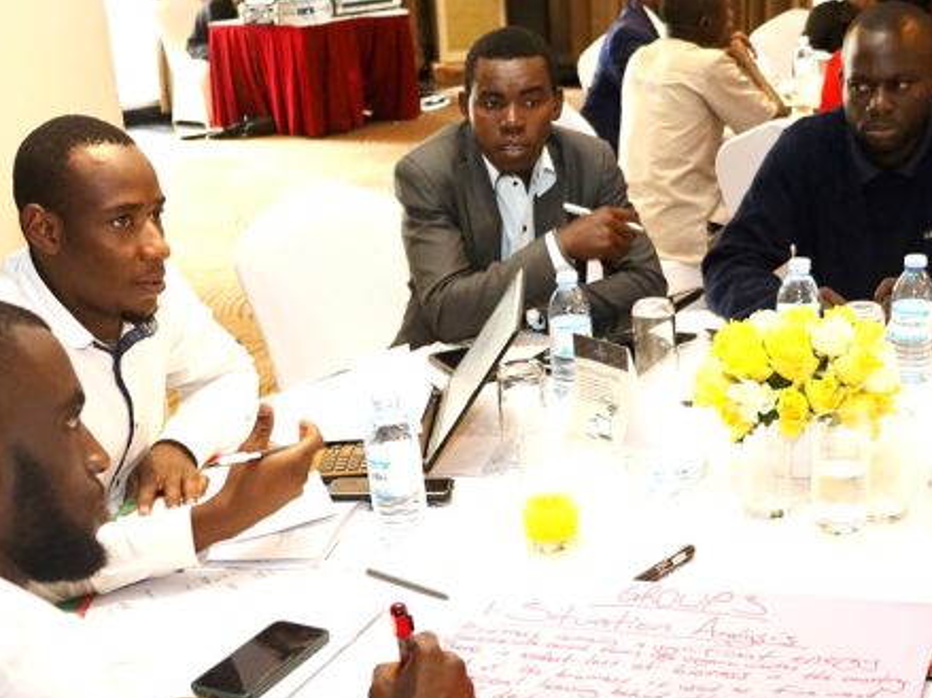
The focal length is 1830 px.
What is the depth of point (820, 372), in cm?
195.8
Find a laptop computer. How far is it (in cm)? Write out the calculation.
Position in the image: (451, 397)
Opposite edges: (325, 480), (523, 302)
Span in the image = √((523 - 325)² + (480 - 302)²) = 266 px
True span ≈ 32.9 cm
Distance from the camera = focal length · true span / span in the image = 1830 · 32.9 / 266 = 226.3 cm
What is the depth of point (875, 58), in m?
2.902
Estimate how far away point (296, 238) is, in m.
3.086
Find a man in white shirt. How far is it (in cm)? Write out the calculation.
Position in the image: (139, 351)
Opposite edges: (52, 119), (213, 542)
Span in the image = √((213 - 52)² + (542 - 119)²) = 453 px
True span ≈ 59.5 cm
Distance from the camera = focal length · true span / span in the image = 1830 · 59.5 / 453 = 240.4 cm
